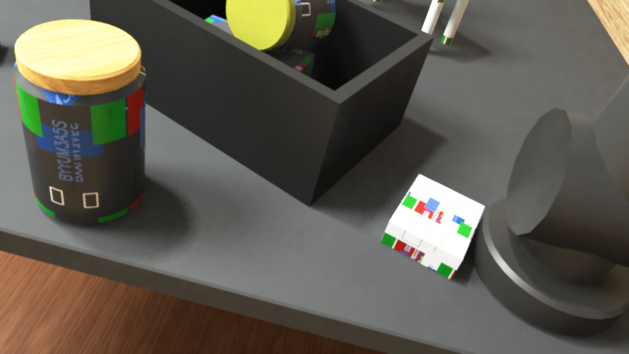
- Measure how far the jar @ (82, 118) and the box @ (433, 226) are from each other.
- 304mm
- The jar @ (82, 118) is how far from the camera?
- 365mm
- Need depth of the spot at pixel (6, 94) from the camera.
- 539mm
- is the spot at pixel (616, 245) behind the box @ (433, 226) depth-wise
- no
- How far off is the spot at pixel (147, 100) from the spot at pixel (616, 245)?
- 463mm
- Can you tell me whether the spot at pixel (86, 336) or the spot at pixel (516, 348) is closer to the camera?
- the spot at pixel (516, 348)
